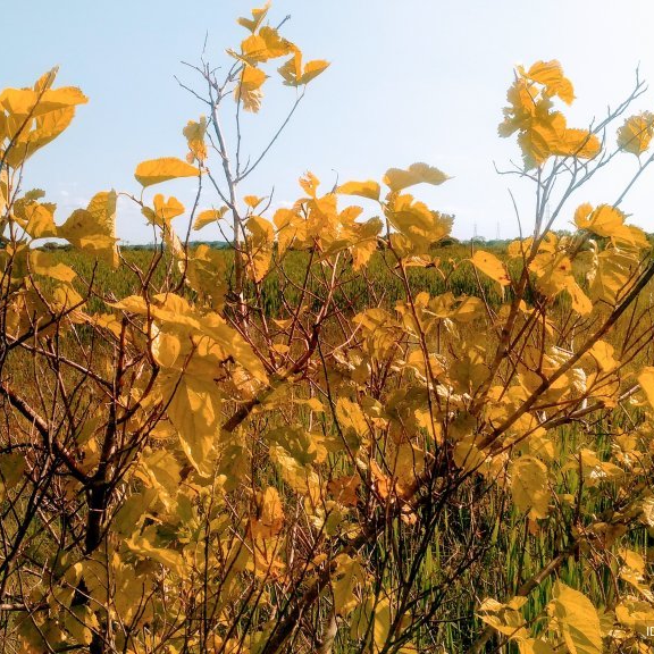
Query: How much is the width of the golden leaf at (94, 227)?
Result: 0.059 meters
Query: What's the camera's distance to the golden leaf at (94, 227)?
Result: 0.736 meters
